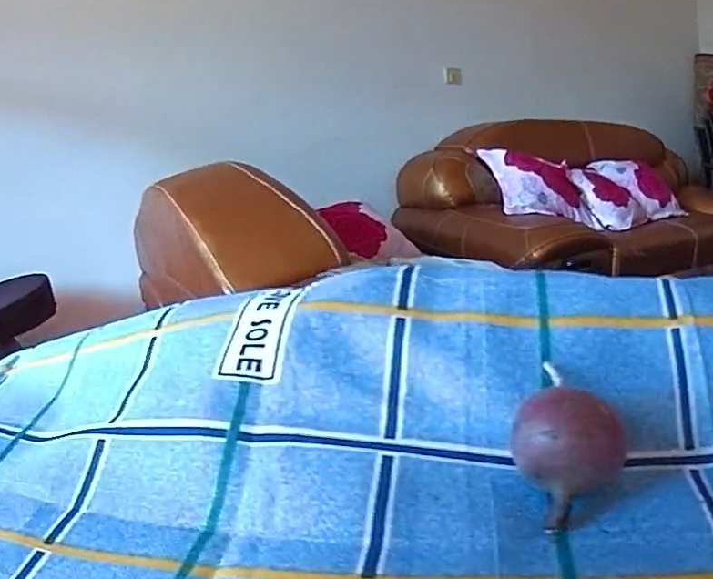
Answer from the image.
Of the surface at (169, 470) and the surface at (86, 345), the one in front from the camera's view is the surface at (169, 470).
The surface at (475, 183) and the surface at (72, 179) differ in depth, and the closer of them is the surface at (72, 179).
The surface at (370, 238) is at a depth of 1.93 m.
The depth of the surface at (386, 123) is 2.61 m.
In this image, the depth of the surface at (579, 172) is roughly 2.49 m.
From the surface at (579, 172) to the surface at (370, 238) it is 1.22 m.
